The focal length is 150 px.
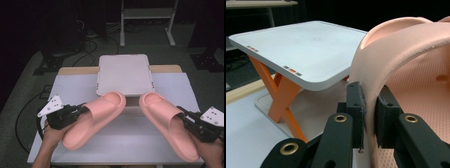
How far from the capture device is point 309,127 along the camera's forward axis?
1.103ft

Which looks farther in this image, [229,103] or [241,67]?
[241,67]

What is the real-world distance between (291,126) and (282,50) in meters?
0.135

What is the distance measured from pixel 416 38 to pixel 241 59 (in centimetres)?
251.2

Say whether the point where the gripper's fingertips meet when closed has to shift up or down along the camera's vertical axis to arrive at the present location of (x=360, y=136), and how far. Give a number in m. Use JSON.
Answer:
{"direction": "down", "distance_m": 0.019}

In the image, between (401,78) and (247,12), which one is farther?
(247,12)

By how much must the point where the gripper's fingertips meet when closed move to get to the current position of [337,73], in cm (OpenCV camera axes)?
(-2.1, -2.1, 8.7)

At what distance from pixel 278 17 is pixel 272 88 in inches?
93.88

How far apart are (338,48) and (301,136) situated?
0.171 metres

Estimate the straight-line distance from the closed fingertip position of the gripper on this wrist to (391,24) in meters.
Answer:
0.101

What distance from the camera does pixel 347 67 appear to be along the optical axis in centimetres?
21.6

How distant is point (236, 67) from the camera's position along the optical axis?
6.507 feet

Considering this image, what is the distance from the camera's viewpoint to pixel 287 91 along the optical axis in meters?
0.240

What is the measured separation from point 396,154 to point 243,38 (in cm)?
34.5

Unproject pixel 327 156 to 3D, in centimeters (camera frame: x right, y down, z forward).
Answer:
(-0.3, 2.4, 5.0)

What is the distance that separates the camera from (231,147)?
0.307m

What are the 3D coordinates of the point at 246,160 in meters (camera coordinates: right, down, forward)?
(-0.161, 0.136, 0.285)

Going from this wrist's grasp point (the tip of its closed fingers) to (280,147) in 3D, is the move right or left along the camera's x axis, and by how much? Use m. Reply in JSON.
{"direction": "left", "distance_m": 0.042}

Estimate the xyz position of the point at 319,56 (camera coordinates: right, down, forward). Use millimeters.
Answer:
(-28, -45, 249)

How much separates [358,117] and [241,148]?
1.037 ft

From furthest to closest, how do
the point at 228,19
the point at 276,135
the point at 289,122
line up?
the point at 228,19 > the point at 276,135 > the point at 289,122

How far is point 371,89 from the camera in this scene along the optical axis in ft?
0.275

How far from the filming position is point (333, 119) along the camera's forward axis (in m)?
0.070

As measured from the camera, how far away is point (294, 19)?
8.175ft

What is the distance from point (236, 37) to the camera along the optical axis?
12.44 inches

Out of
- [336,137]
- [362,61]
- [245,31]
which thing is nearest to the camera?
[336,137]

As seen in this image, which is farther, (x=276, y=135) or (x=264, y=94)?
(x=264, y=94)
